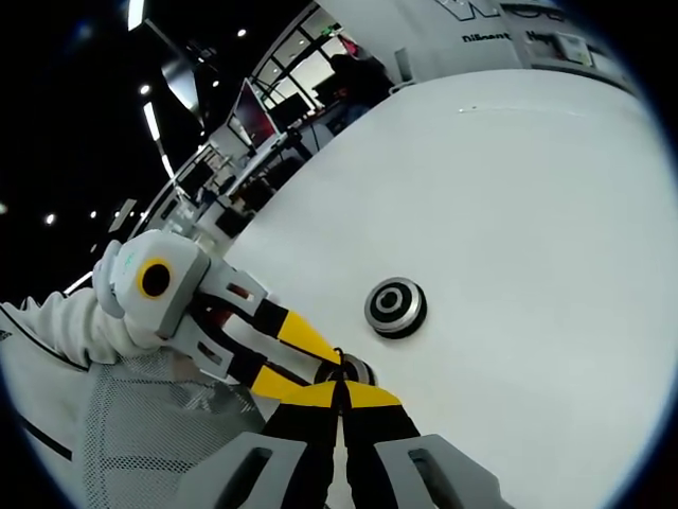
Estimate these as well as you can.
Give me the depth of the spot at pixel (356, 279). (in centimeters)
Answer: 21.4 cm
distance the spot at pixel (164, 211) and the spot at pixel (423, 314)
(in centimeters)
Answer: 540.9 cm
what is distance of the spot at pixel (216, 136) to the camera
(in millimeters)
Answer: 3863 mm
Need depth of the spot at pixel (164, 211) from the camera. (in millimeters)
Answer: 3654 mm
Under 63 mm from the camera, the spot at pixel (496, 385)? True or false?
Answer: False
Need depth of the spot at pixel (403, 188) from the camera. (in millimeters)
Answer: 264 mm
